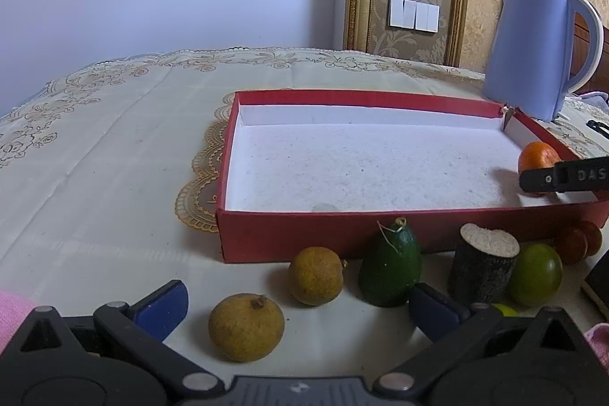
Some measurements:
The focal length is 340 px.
Input: To place the blue kettle at the orange at pixel column 538, row 157, would a person move it down or up in the picture? Answer in JSON.
Output: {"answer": "down"}
Input: To reach the orange at pixel column 538, row 157 in this image, which way should the green avocado go vertically? Answer in JSON.
Output: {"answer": "up"}
Input: Compared with the orange at pixel column 538, row 157, is the green avocado closer to the camera or farther from it? Answer in JSON.
Output: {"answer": "closer"}
Input: Toward which side of the frame must the orange at pixel column 538, row 157 be moved to get to the green avocado? Say left or right. Answer in JSON.
Output: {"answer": "left"}
Input: Measured from the camera, is the blue kettle closer or farther than the green avocado? Answer in JSON.
Output: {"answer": "farther"}
Input: Taking the green avocado as the fixed target, in which direction, right or left, must the blue kettle travel within the frame? Answer in JSON.
Output: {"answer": "left"}
